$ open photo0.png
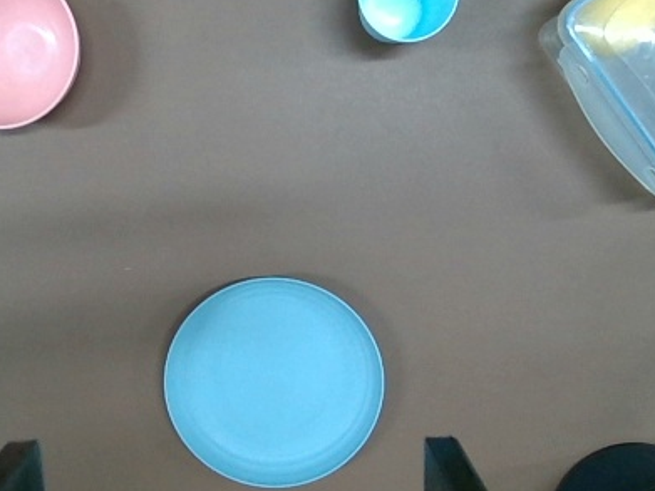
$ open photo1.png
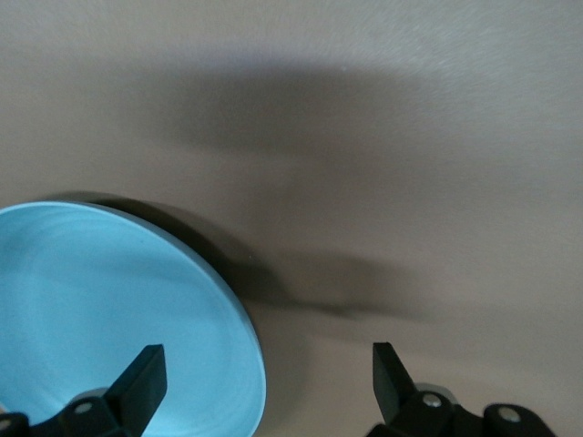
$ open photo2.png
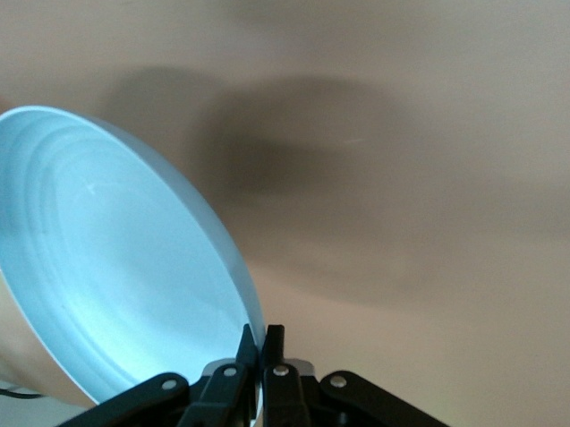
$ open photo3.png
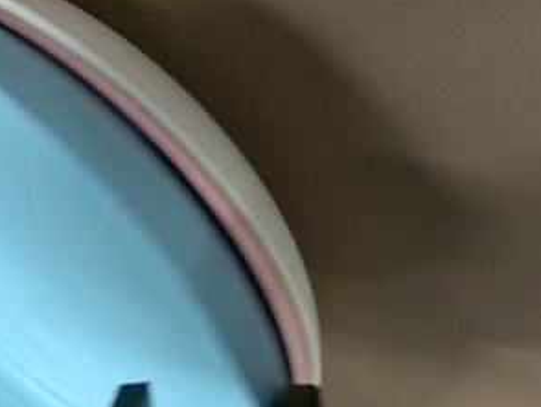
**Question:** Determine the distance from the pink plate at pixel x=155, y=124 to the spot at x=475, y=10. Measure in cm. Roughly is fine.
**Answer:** 7

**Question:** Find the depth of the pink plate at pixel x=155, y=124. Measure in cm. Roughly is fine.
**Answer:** 14

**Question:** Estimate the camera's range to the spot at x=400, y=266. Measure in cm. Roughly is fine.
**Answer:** 18

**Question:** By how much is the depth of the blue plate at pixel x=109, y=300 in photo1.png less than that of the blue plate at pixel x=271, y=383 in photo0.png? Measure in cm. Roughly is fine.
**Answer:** 40

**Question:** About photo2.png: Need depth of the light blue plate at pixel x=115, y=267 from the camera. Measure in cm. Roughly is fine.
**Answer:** 20

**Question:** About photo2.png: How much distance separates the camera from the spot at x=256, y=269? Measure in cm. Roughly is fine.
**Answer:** 35

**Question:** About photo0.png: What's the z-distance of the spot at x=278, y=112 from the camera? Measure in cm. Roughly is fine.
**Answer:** 57

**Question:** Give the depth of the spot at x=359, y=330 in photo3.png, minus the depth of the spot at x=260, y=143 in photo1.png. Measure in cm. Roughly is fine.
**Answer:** 4

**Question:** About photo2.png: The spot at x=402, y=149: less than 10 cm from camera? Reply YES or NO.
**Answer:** NO

